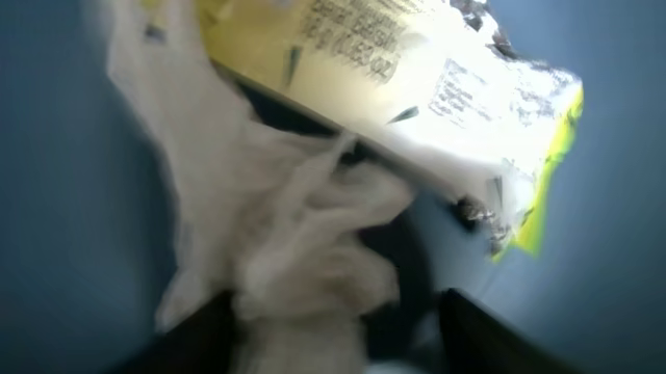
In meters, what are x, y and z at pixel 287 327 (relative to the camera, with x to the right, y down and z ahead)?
(-0.012, 0.034, 0.082)

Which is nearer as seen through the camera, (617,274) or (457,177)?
(457,177)

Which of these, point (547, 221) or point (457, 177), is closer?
point (457, 177)

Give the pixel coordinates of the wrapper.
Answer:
(416, 73)

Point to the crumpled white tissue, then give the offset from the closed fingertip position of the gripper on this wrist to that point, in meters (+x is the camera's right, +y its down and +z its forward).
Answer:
[303, 239], offset (-0.007, -0.021, -0.016)

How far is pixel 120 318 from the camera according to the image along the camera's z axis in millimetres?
95

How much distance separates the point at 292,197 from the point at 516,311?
0.265 feet

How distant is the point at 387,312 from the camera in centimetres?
9.6

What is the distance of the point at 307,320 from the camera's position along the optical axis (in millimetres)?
83

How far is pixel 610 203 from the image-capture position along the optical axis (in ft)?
0.347

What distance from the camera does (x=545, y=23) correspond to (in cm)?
10.3

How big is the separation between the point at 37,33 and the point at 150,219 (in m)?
0.056

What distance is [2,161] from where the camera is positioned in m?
0.087

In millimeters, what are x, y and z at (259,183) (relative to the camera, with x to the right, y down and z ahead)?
(-18, -1, 78)

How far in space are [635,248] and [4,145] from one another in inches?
7.26

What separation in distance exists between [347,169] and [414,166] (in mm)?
16

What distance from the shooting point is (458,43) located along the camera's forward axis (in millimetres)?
76

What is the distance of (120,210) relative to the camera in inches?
3.74

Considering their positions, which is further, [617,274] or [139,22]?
[617,274]
